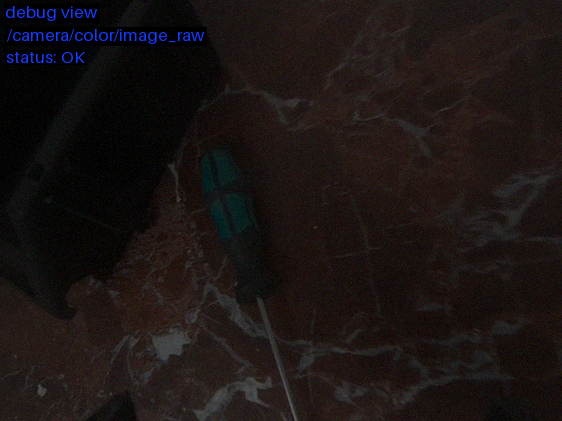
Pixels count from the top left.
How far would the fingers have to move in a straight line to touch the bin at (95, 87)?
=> 14.9 cm.
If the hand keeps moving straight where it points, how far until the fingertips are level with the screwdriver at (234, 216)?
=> 10.6 cm.
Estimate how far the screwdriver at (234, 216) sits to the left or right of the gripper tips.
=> Left by 3.6 cm.
